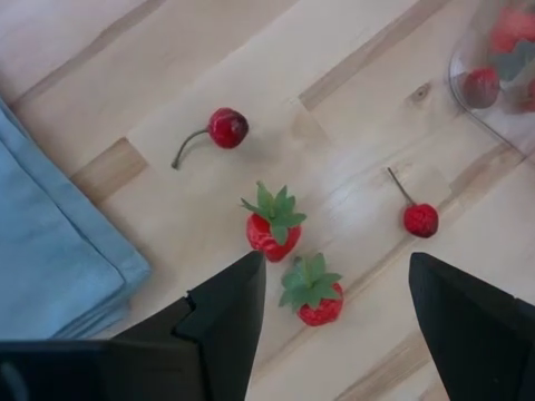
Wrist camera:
[INFO] sideways move to the grey-blue cloth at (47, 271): left 15.4 cm
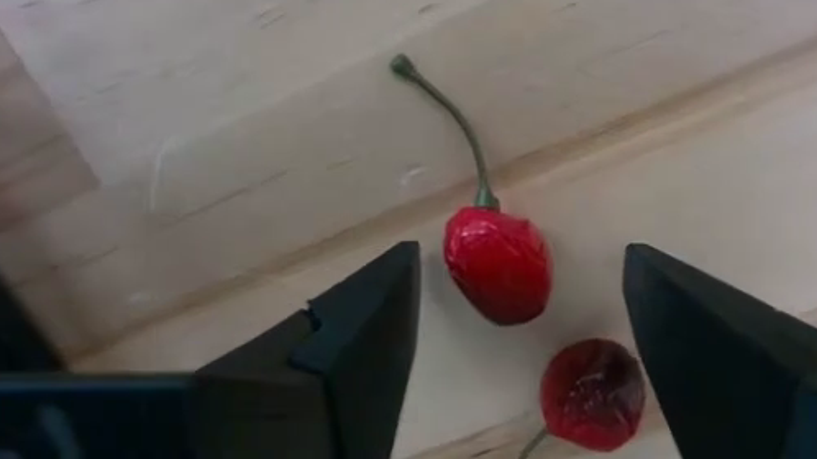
[INFO] sideways move to the red fruit at (593, 386): right 1.4 cm
